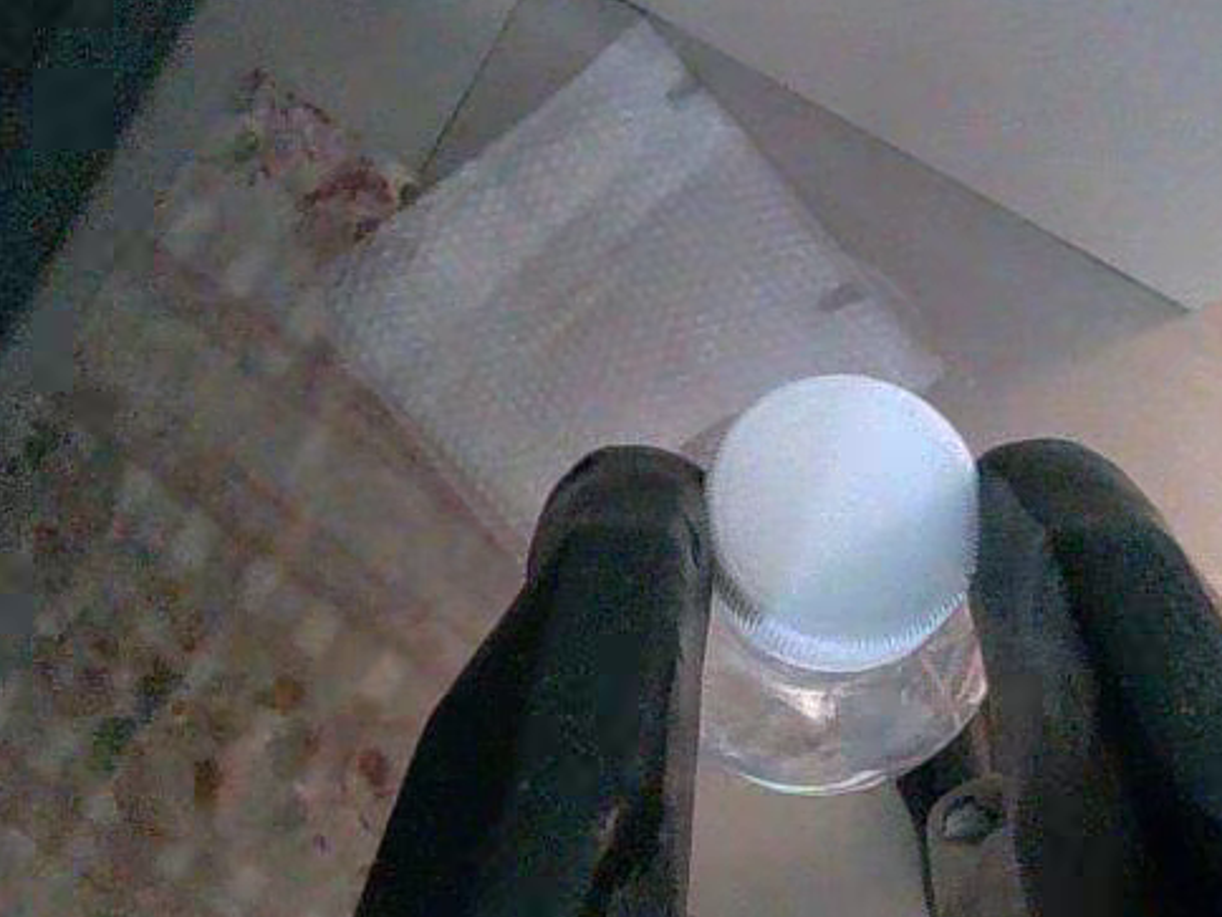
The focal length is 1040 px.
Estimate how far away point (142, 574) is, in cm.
68.6
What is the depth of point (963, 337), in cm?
63.8
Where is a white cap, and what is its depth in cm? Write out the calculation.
Pixel: (842, 481)
Edges: (842, 377), (842, 670)
Size in the image = 670 − 377 = 293 px
Physical size ≈ 2.8 cm
Distance = focal length × physical size / size in the image = 1040 × 2.8 / 293 = 9.9 cm
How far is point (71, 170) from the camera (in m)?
0.667
